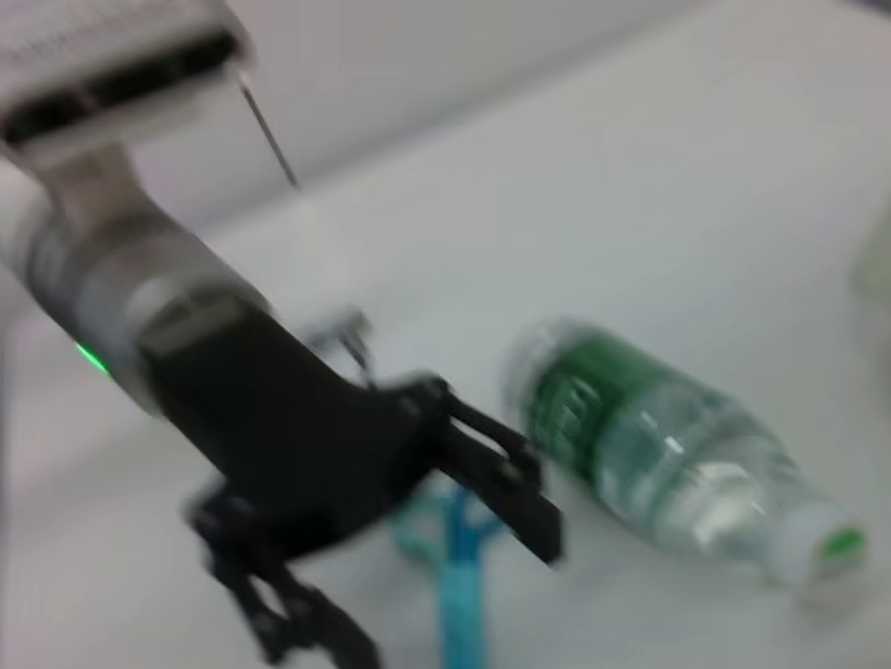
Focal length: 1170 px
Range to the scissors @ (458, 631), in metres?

0.448 m

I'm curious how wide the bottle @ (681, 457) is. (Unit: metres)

0.061 m

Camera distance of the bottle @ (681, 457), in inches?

16.4 in

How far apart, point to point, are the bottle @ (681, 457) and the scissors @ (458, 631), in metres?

0.110 m

